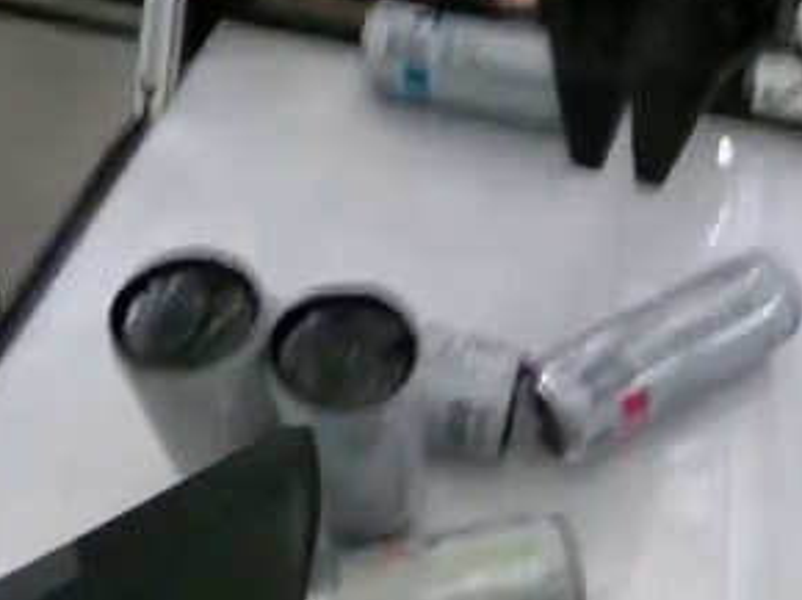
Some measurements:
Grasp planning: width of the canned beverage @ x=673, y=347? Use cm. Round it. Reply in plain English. The true width of the canned beverage @ x=673, y=347 is 6 centimetres.
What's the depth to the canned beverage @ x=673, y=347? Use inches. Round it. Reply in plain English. The camera is separated from the canned beverage @ x=673, y=347 by 18 inches.
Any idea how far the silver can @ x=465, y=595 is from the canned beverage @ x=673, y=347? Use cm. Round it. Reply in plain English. Measured in 3D, the distance from the silver can @ x=465, y=595 to the canned beverage @ x=673, y=347 is 17 centimetres.
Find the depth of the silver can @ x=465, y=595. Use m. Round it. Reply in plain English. From the viewpoint of this photo, the silver can @ x=465, y=595 is 0.38 metres away.
